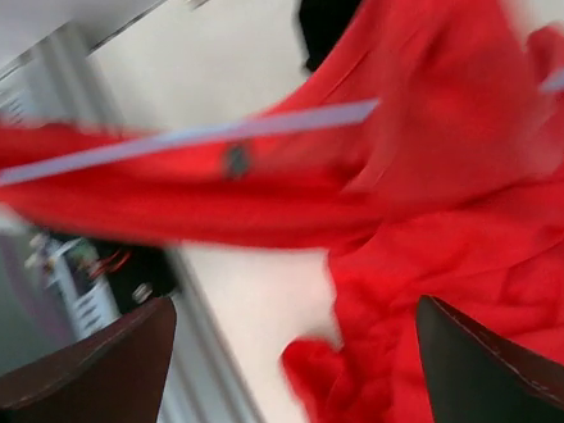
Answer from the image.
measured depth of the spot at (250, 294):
457 millimeters.
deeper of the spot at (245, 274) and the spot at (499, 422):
The spot at (245, 274).
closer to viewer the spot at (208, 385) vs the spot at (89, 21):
The spot at (208, 385).
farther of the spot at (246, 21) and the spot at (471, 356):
The spot at (246, 21).
